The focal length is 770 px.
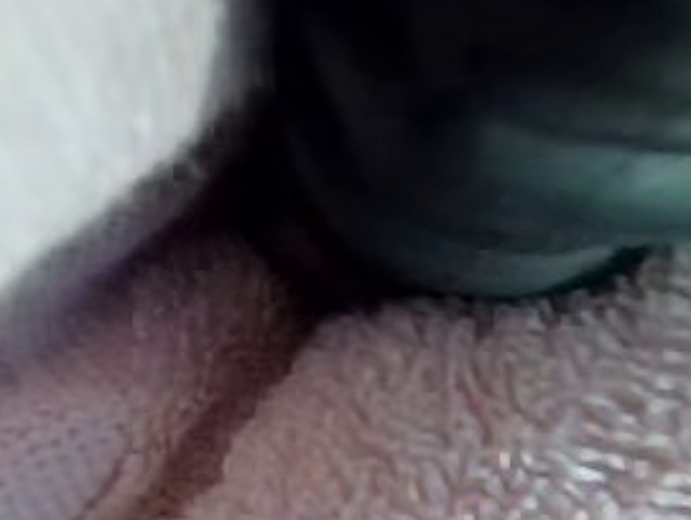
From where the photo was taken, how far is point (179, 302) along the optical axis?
0.215 feet

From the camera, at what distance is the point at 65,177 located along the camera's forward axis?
0.063m

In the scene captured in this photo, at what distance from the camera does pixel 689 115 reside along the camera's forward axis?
59mm

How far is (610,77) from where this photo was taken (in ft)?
0.188

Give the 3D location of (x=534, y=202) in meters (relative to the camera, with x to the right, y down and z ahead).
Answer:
(0.015, -0.005, 0.064)

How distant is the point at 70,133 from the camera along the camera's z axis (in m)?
0.061

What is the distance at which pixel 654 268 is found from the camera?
0.216ft

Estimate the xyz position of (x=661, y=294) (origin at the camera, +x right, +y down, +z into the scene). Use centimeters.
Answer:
(2.6, 0.3, 6.5)

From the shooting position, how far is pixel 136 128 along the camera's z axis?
2.56 inches

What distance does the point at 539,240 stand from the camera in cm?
6.5

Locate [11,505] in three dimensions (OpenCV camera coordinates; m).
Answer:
(-0.028, 0.021, 0.063)

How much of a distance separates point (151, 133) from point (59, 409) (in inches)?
0.97

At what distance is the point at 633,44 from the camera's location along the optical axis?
0.181 ft
